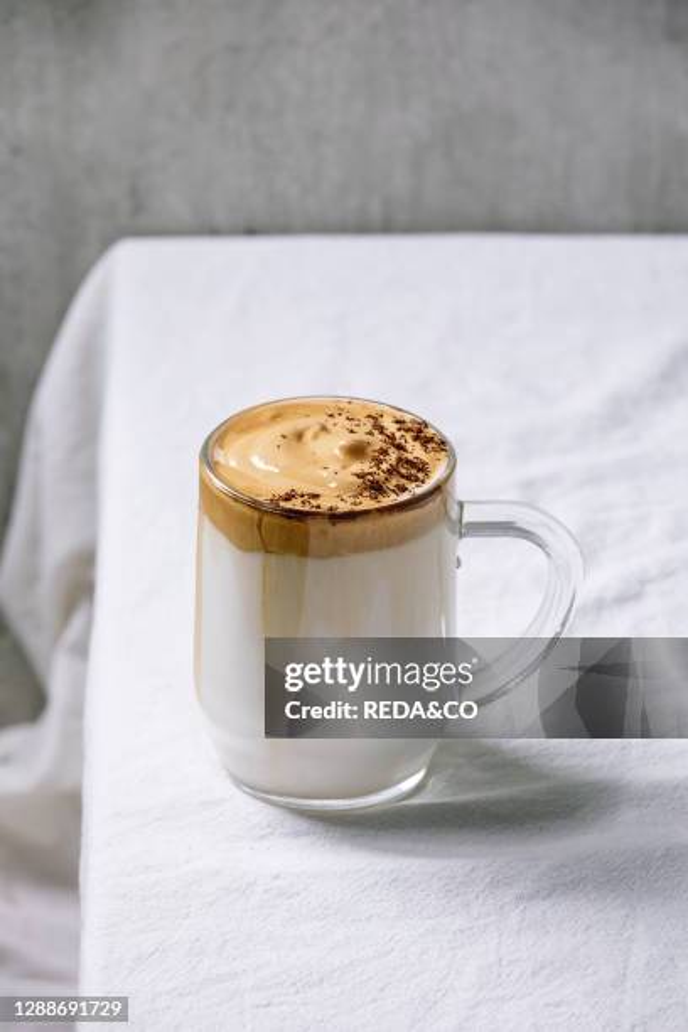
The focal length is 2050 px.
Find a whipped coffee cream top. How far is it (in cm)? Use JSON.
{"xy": [322, 476], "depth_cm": 63.2}
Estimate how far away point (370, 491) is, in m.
0.621
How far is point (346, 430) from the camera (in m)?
0.665
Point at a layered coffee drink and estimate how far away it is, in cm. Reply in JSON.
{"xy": [317, 574], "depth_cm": 60.9}
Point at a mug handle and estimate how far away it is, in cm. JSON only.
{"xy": [553, 587], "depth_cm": 66.4}
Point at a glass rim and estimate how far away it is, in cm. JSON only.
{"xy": [321, 513], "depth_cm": 60.2}
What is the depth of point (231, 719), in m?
0.636
